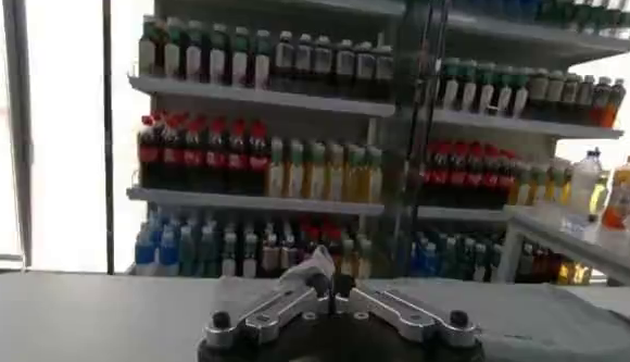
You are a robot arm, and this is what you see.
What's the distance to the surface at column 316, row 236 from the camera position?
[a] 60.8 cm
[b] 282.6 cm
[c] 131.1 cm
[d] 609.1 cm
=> c
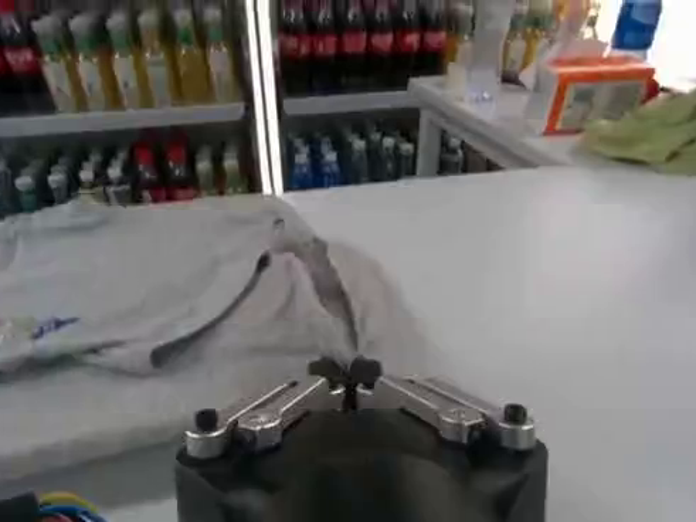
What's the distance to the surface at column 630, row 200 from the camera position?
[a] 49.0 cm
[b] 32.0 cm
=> a
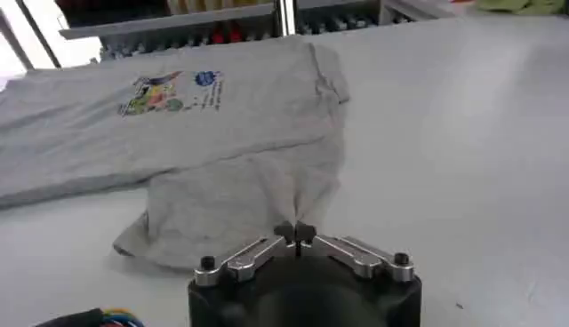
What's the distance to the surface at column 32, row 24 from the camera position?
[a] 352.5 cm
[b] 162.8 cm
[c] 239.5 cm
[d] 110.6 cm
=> d
